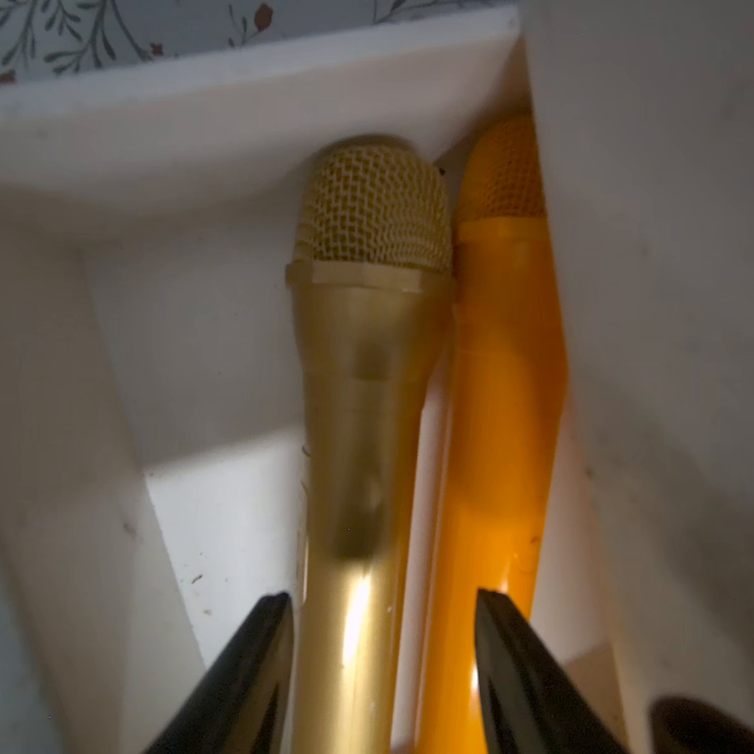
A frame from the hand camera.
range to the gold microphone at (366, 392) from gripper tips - 0.049 m
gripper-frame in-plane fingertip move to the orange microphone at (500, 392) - right: 0.035 m and up: 0.029 m
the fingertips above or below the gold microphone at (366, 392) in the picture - below
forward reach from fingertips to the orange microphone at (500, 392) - 0.044 m
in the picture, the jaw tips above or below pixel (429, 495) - below
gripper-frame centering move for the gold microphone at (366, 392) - left: 0.003 m and up: 0.035 m
